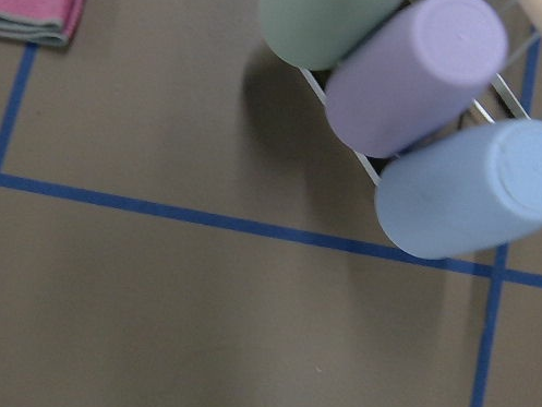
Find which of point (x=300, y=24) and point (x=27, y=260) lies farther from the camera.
point (x=27, y=260)
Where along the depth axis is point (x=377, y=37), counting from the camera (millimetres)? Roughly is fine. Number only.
278
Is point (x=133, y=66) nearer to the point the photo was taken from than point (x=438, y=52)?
no
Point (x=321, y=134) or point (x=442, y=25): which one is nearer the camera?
point (x=442, y=25)
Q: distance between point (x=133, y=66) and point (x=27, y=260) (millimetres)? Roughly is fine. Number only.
170
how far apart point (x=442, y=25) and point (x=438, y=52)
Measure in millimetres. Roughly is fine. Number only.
14
